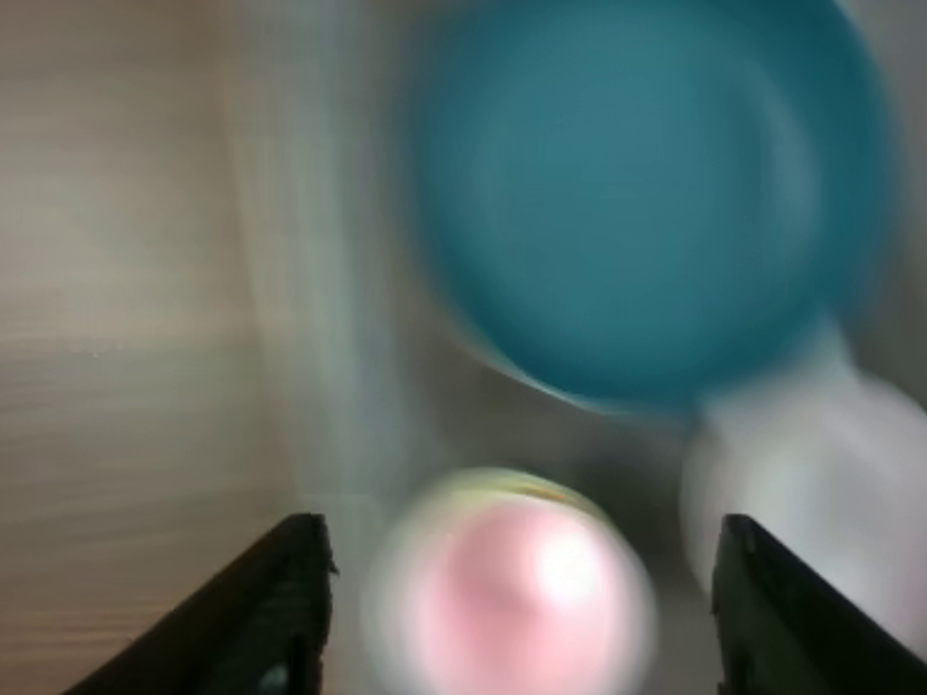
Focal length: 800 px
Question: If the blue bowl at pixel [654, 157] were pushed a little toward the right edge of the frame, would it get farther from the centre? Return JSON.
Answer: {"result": "yes"}

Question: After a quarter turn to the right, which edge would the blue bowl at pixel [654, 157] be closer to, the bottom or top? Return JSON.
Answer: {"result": "bottom"}

